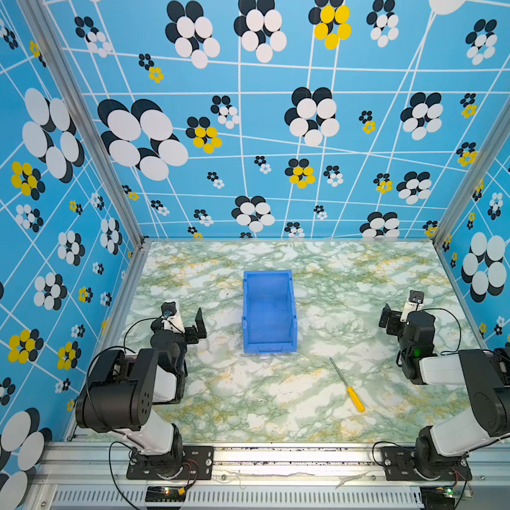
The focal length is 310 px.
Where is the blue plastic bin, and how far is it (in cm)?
(268, 309), 102.7 cm
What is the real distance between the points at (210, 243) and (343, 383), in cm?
69.8
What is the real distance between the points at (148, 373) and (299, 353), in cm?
51.6
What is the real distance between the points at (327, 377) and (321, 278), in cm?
35.1
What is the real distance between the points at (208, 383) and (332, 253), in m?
0.637
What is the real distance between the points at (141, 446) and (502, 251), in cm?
106.4
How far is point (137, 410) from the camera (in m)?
0.457
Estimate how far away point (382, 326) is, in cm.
91.1
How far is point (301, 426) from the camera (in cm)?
80.8
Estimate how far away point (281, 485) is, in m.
0.725
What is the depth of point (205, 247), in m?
1.210
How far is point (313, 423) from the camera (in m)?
0.809
